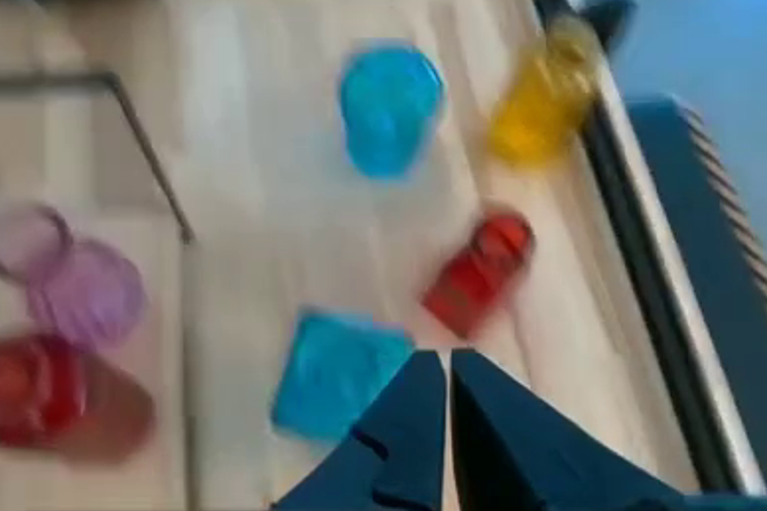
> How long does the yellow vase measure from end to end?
Approx. 4.4 inches.
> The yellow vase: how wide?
Approx. 2.2 inches.
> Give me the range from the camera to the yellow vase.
Approx. 17.0 inches.
